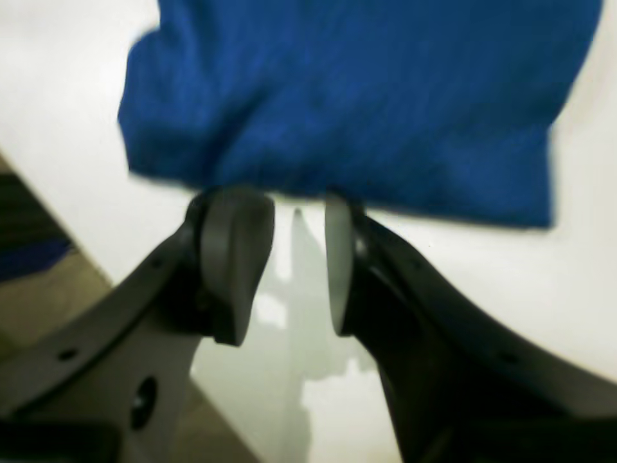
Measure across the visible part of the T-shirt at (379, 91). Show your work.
Real span ~ 21.5 cm
Endpoints: (128, 61), (557, 113)
Span in pixels = sqrt((557 - 128)**2 + (113 - 61)**2) = 432 px
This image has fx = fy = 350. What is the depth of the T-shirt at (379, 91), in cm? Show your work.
Distance from the camera = focal length * real span / span in pixels = 350 * 21.5 / 432 = 17.4 cm
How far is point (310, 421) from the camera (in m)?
0.209
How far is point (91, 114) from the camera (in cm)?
19.0
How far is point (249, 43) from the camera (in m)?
0.178
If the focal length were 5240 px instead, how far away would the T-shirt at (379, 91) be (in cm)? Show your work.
Distance from the camera = focal length * real span / span in pixels = 5240 * 21.5 / 432 = 260.8 cm
